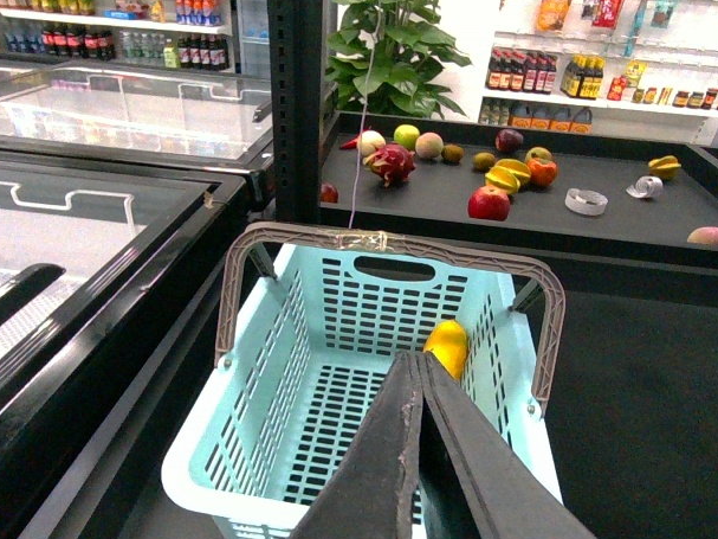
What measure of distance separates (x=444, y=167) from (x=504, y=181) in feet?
0.768

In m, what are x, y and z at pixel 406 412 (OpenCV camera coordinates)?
(0.008, 0.023, 0.076)

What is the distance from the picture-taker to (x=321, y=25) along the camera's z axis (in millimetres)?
764

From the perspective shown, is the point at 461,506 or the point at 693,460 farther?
the point at 693,460

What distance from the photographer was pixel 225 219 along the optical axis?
0.804 meters

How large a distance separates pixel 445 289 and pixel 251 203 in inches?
18.00

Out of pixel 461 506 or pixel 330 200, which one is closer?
pixel 461 506

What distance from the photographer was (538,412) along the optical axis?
38.5 cm

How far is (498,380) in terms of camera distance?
48.3 cm

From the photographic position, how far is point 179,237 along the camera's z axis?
699mm

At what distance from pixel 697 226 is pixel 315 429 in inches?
45.02

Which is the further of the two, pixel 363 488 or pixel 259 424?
pixel 259 424

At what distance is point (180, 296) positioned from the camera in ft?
2.184

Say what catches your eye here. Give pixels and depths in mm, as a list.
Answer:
- mango (447, 346): 615 mm

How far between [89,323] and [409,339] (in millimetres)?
407

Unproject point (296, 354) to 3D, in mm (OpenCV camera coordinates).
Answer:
(-82, 112, 620)

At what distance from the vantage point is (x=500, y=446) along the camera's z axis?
0.229 feet

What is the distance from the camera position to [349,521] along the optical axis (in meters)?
0.057
